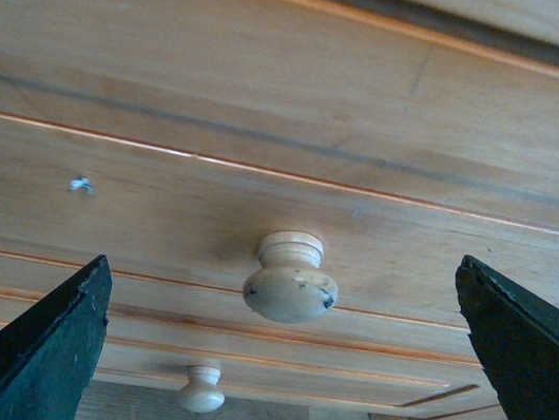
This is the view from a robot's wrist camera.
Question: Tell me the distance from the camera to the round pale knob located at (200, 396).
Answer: ~0.221 metres.

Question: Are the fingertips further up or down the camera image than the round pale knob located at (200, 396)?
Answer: Up.

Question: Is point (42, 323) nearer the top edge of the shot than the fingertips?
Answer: No.

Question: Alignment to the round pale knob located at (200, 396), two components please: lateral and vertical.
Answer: 0.030 metres to the left, 0.144 metres down.

